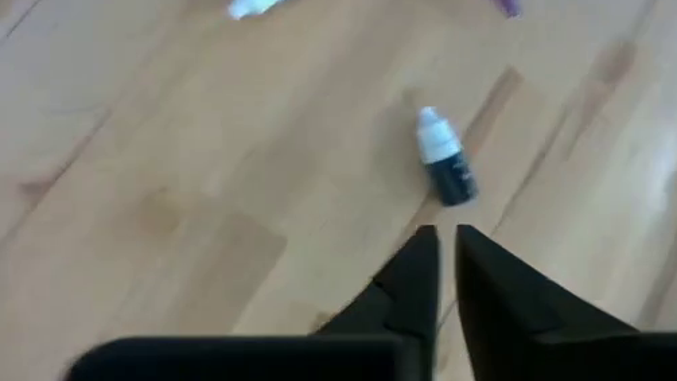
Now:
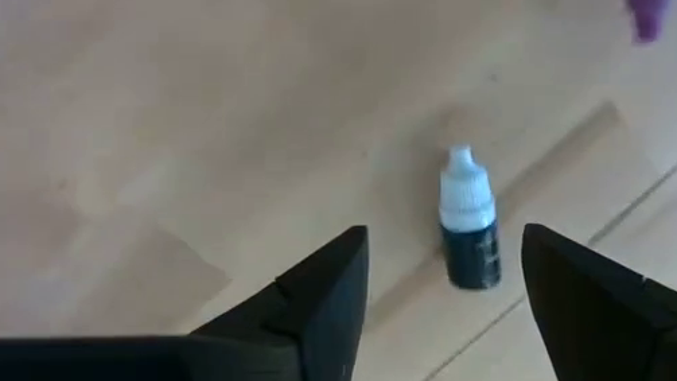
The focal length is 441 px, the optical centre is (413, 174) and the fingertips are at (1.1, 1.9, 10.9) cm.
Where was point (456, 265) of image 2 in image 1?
[442, 189]
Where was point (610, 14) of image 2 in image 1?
[486, 11]
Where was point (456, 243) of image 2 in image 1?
[437, 172]
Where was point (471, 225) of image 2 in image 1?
[445, 153]
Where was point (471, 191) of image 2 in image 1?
[439, 130]
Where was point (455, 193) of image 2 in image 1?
[427, 135]
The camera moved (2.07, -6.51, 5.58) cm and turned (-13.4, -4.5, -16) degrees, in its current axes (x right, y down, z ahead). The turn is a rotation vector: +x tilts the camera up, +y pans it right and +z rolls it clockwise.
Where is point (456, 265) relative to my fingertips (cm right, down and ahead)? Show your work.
In image 1: (442, 189)
Lens distortion: small
Corrected for the turn = (442, 189) rotated by (13.4, 4.5, 16) degrees = (487, 98)
Parallax in y = 98 - 265 = -167 px
Pixels from centre = 98 - 174 = -76 px
Depth = (focal length * move down - pixels from centre * move ahead) / parallax = (441 * (-6.51) - (-76) * 5.58) / (-167) = (-2870.91 - (-424.08)) / (-167) = -2446.83 / (-167) = 14.7 cm
Right of the camera = (x - centre x) * depth / focal length = (456 - 413) * 14.7 / 441 = 1.4 cm
Down from the camera = (y - centre y) * depth / focal length = (265 - 174) * 14.7 / 441 = 3.0 cm
From the fingertips = (right, down, depth) - fingertips = (1.4, 3.0, 14.7) - (1.1, 1.9, 10.9) = (0.3, 1.1, 3.8) cm
Between the fingers? no
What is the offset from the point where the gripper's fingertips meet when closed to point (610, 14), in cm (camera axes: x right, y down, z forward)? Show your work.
In image 1: (486, 11)
Lens distortion: small
Corrected for the turn = (486, 11) rotated by (13.4, 4.5, 16) degrees = (597, -87)
Parallax in y = -87 - 14 = -101 px
Pixels from centre = -87 - 174 = -261 px
Depth = (focal length * move down - pixels from centre * move ahead) / parallax = (441 * (-6.51) - (-261) * 5.58) / (-101) = (-2870.91 - (-1456.38)) / (-101) = -1414.53 / (-101) = 14.0 cm
Right of the camera = (x - centre x) * depth / focal length = (610 - 413) * 14.0 / 441 = 6.3 cm
Down from the camera = (y - centre y) * depth / focal length = (14 - 174) * 14.0 / 441 = -5.1 cm
From the fingertips = (right, down, depth) - fingertips = (6.3, -5.1, 14.0) - (1.1, 1.9, 10.9) = (5.2, -7.0, 3.1) cm
Between the fingers? no
